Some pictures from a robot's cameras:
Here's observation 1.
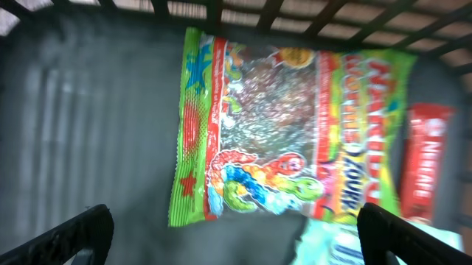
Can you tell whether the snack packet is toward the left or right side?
Right
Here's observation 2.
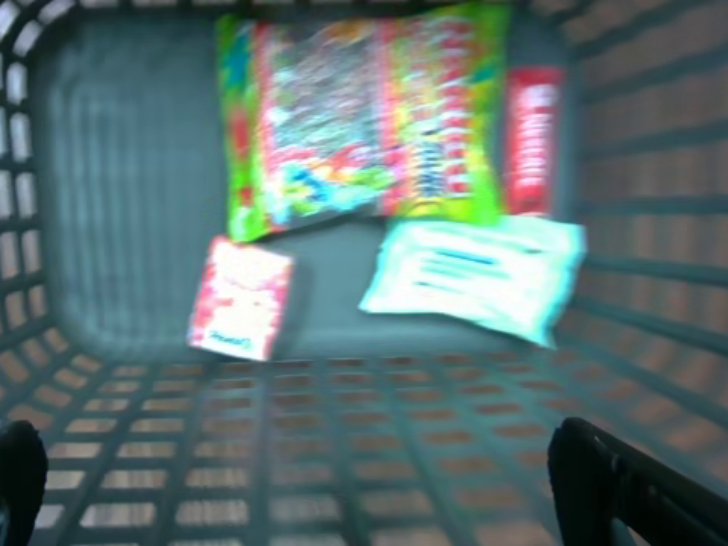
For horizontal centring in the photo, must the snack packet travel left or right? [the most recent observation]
Right
